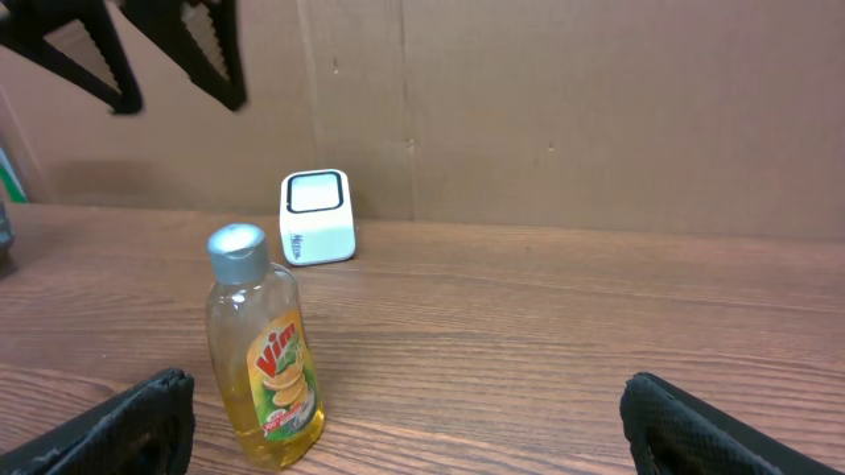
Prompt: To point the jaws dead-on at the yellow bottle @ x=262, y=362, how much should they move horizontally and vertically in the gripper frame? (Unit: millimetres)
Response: In the end effector's frame, pointing the fingers straight at the yellow bottle @ x=262, y=362 calls for a shift of 93 millimetres to the left and 101 millimetres down.

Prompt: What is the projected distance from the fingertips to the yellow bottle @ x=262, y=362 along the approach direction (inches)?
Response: Something like 4.9 inches.

